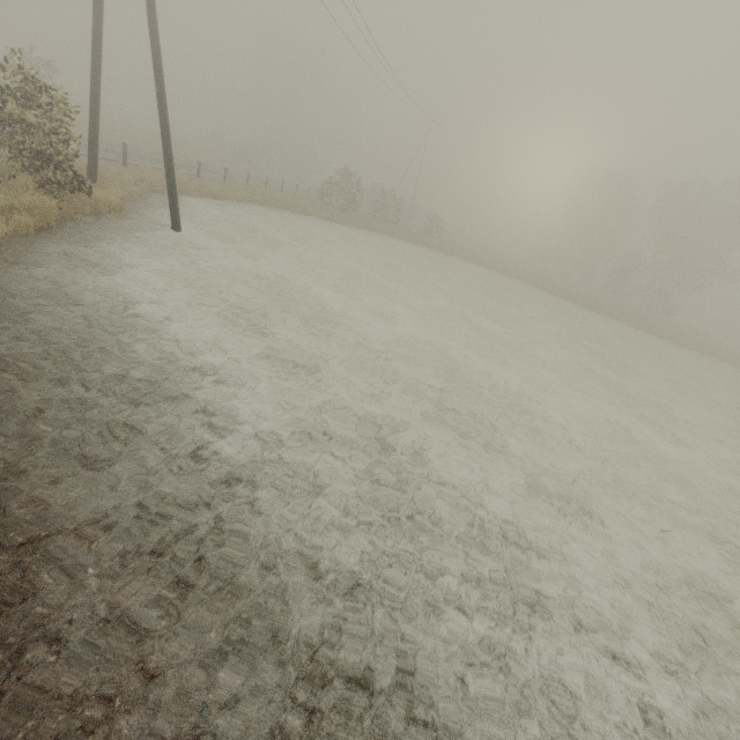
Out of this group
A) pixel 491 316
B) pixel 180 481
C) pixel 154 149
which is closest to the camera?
pixel 180 481

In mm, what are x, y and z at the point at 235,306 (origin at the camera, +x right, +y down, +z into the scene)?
(-3109, -1454, 8539)

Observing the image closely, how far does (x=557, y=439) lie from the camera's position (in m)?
8.34

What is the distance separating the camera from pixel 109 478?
368 centimetres

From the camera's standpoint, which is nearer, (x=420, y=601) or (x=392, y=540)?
(x=420, y=601)

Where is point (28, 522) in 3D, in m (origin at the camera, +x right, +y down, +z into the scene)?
(-2.85, 1.27, 3.08)

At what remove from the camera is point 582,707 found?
3369mm

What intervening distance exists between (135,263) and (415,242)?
28306 millimetres

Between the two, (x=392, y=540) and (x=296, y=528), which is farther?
(x=392, y=540)

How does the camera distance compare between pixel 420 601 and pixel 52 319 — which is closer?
pixel 420 601

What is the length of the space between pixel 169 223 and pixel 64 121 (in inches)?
143

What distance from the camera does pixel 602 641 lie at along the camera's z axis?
4.07 meters

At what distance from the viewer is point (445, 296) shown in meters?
18.1

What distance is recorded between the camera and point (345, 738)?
2.59 meters

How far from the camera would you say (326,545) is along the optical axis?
3.88 metres

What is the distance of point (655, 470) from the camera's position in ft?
28.6

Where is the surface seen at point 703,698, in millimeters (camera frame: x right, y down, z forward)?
(3504, 3456, 3887)

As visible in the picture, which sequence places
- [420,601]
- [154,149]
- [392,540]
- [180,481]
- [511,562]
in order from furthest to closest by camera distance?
[154,149] → [511,562] → [392,540] → [180,481] → [420,601]

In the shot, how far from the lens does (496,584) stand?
423 cm

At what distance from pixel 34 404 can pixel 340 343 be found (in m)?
5.65
